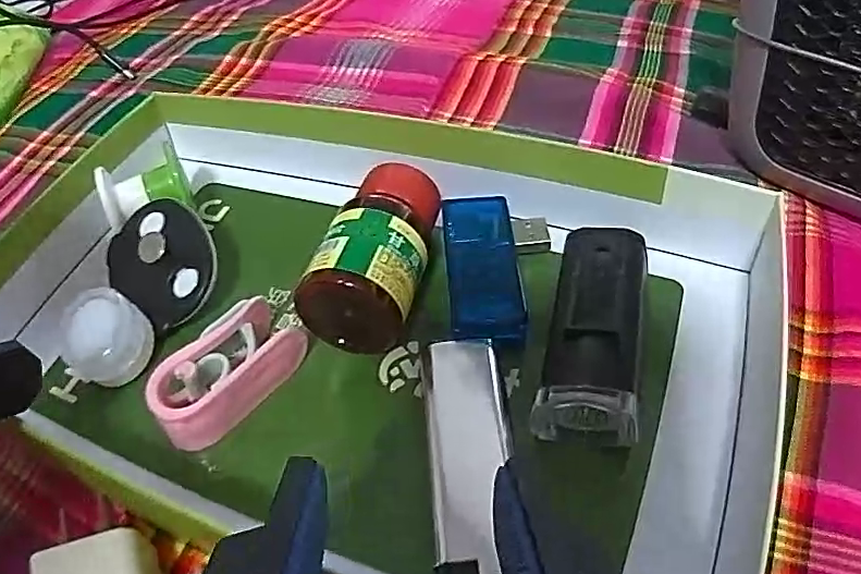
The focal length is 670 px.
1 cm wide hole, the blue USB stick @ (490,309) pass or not No
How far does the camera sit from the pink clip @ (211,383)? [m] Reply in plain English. The camera is separated from the pink clip @ (211,383) by 0.183 m.
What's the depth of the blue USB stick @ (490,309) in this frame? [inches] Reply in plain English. The depth of the blue USB stick @ (490,309) is 7.3 in.
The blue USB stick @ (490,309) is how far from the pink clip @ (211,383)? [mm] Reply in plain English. The estimated distance from the blue USB stick @ (490,309) to the pink clip @ (211,383) is 81 mm.
